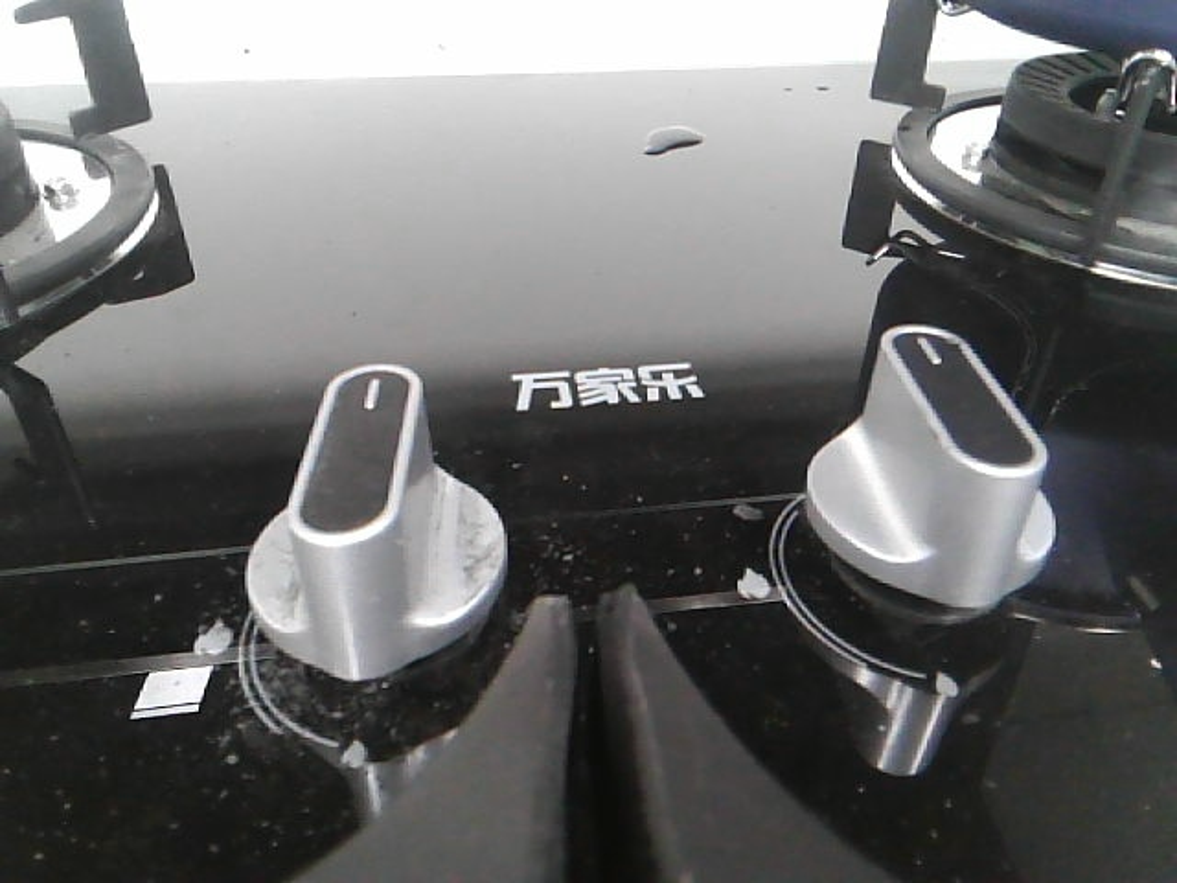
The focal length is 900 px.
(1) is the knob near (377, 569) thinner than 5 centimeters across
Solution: yes
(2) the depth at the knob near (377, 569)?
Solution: Depth: 0.130 meters.
